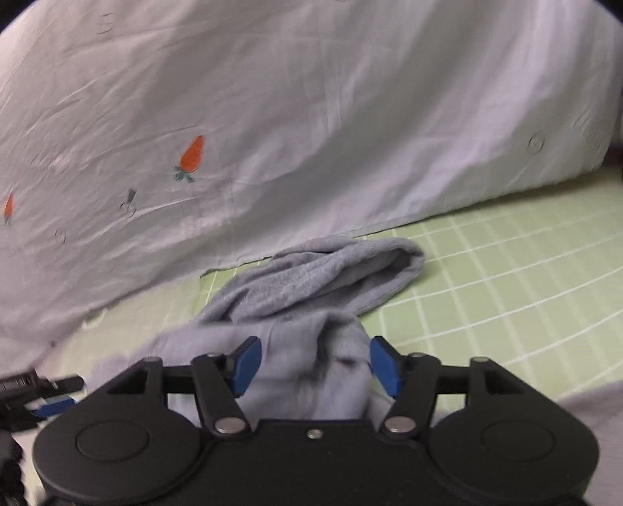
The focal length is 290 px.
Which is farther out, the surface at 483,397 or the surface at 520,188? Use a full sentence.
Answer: Between the surface at 483,397 and the surface at 520,188, the object deeper in the scene is the surface at 520,188.
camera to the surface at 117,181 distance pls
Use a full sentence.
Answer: From the viewpoint of this photo, the surface at 117,181 is 34.1 cm away.
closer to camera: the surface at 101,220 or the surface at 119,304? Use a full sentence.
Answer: Of the surface at 101,220 and the surface at 119,304, the camera is closer to the surface at 101,220.
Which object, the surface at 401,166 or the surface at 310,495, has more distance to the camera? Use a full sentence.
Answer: Of the pair the surface at 401,166 and the surface at 310,495, the one farther out is the surface at 401,166.
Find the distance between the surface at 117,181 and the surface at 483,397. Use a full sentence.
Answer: The distance of the surface at 117,181 from the surface at 483,397 is about 47.0 cm.
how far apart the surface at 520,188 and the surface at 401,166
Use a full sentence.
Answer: As the crow flies, the surface at 520,188 to the surface at 401,166 is 16.2 cm.
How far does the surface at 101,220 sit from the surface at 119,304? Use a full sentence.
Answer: Taking depth into account, the surface at 119,304 and the surface at 101,220 are 18.5 cm apart.
